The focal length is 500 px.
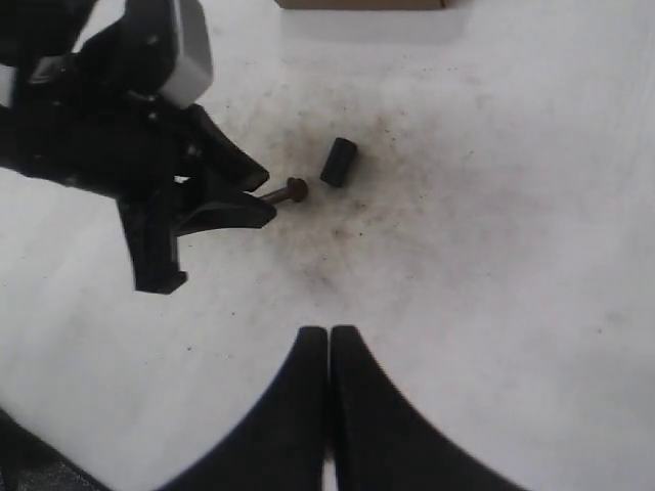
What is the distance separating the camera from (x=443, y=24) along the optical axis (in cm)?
38.1

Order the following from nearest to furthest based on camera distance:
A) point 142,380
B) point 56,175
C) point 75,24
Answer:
1. point 75,24
2. point 56,175
3. point 142,380

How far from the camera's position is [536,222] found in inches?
12.51

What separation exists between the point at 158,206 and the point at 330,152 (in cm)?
15.3

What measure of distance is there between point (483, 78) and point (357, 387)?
0.319 meters

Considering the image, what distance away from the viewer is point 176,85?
231mm

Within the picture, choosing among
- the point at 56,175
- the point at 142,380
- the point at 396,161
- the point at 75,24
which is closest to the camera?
the point at 75,24

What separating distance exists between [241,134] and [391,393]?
37.5 cm

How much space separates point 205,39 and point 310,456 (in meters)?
0.210

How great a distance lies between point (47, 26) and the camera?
203 mm

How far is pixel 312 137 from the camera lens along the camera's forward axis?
40.4cm

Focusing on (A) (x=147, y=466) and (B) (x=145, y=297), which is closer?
(A) (x=147, y=466)

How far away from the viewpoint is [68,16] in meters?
0.206

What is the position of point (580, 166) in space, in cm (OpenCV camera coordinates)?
(15.8, -3.6, 31.6)

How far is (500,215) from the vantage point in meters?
0.328

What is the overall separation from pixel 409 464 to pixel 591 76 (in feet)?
1.090

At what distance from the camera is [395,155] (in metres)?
0.370

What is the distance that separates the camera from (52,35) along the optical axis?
20.7 cm

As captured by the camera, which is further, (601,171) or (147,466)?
(147,466)

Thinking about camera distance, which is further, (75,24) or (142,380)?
(142,380)

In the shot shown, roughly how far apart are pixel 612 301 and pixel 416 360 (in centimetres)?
12.1

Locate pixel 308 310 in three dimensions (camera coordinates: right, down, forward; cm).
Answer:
(-1.4, 6.4, 36.8)

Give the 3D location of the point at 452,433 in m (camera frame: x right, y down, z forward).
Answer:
(0.076, 0.128, 0.307)
